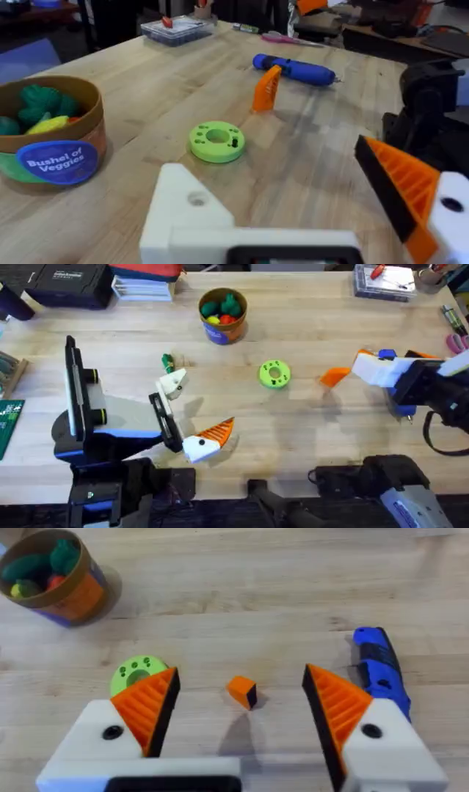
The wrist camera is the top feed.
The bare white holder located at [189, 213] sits 0.100m from the camera.
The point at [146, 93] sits 0.544m from the camera.
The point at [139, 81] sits 0.581m from the camera.
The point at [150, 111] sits 0.495m from the camera.
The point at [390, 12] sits 1.931m from the camera.
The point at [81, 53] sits 2.645m from the camera.
